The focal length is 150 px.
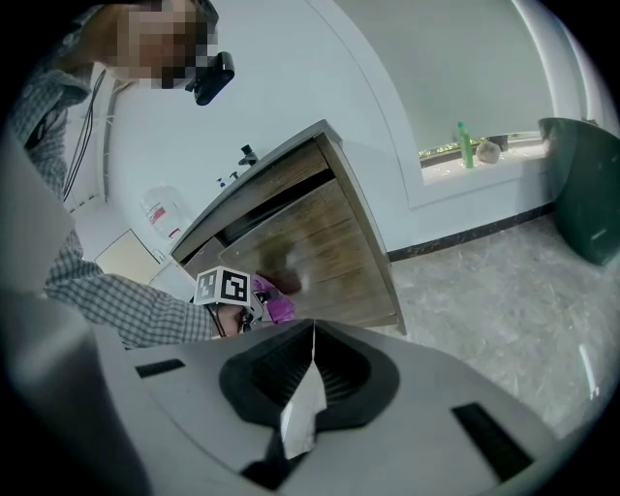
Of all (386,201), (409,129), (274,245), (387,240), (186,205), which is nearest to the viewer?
(274,245)

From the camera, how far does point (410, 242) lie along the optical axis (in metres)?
0.77

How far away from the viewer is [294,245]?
326 millimetres

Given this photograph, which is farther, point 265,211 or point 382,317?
point 382,317

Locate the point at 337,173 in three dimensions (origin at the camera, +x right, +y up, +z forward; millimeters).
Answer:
(44, 126, 230)

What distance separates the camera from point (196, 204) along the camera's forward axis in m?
0.95

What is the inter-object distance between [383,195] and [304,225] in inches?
22.12

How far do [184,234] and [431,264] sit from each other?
1.20 metres

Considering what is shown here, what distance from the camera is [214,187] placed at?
2.720ft

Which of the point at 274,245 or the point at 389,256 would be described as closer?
the point at 274,245

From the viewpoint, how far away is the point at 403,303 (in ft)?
2.12

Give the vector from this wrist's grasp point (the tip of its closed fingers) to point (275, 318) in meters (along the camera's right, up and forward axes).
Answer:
(-0.084, -0.125, 0.237)

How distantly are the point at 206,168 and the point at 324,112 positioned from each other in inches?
30.46

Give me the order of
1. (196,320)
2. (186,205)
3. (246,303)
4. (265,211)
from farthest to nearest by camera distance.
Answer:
(186,205)
(265,211)
(246,303)
(196,320)

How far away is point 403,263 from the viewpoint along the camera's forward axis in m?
0.83

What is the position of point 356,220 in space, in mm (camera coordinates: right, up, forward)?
(88, 54, 273)

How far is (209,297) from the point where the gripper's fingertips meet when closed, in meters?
0.19

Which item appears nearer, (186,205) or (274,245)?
(274,245)

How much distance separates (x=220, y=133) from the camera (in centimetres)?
60.9

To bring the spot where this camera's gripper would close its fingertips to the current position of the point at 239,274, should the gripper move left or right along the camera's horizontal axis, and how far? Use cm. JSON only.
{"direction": "left", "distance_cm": 12.7}

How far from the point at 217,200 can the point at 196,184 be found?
0.89 meters

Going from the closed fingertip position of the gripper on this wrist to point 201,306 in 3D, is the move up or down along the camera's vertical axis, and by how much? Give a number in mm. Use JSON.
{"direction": "down", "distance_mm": 44}

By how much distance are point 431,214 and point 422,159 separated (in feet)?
1.33

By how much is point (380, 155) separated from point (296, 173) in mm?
536

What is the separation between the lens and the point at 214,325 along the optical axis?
20.0 centimetres

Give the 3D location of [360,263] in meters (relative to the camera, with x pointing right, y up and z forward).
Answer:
(0.116, -0.038, 0.332)

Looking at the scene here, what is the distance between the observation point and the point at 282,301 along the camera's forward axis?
37.4cm
